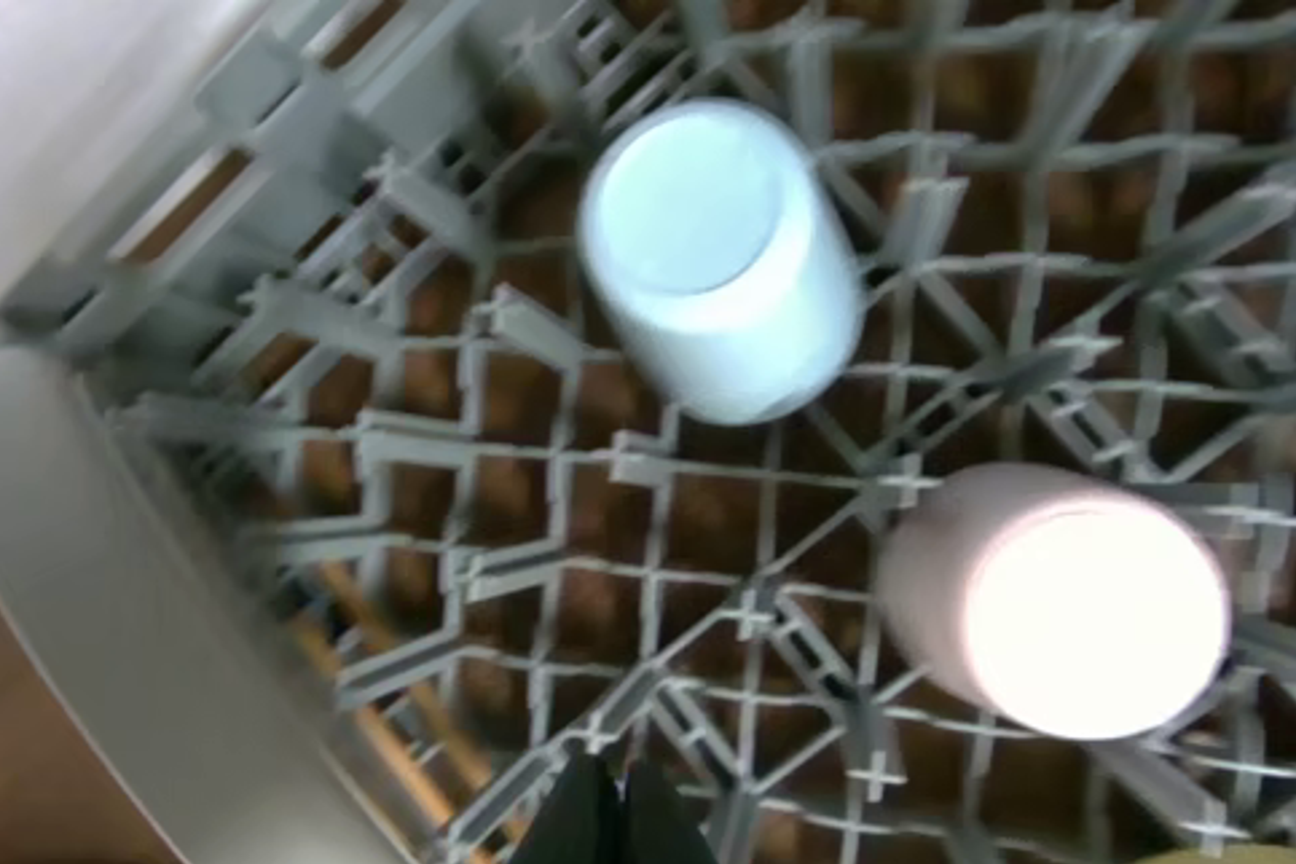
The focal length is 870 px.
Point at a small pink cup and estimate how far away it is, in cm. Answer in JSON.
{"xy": [1053, 588], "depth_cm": 19.7}
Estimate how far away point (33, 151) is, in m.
0.317
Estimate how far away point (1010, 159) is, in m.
0.287
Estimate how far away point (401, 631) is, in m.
0.340
